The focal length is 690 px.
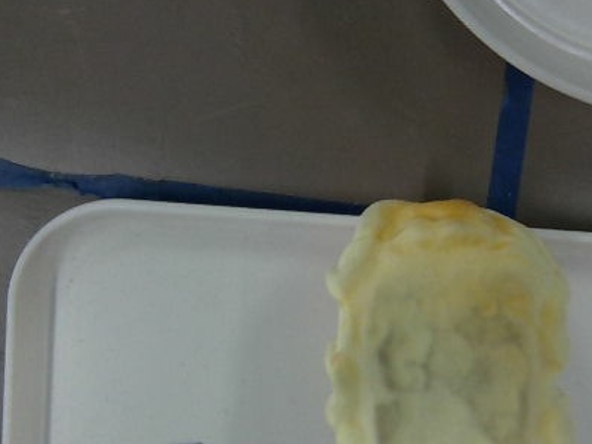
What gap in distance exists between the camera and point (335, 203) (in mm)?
228

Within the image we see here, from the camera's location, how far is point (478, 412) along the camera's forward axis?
0.601 ft

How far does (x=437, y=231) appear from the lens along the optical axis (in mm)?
185

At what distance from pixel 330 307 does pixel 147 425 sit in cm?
7.3

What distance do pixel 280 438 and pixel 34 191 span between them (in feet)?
0.377

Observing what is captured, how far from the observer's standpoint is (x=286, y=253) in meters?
0.227

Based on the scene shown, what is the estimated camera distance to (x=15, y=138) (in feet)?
0.765

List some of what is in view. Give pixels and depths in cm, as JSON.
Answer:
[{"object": "bread", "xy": [453, 357], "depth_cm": 18.2}]

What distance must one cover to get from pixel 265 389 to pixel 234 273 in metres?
0.040

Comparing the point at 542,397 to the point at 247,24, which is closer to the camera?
the point at 542,397

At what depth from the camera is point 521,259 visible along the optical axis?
0.183 metres

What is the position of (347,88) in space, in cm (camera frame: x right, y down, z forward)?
(1.7, -4.4, 22.4)

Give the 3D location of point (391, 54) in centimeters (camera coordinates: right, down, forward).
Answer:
(3.1, -5.5, 22.2)

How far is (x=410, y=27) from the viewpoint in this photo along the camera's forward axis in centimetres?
22.1

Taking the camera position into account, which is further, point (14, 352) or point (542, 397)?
point (14, 352)

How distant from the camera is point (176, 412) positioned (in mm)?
235

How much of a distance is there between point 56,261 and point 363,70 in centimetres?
11.7
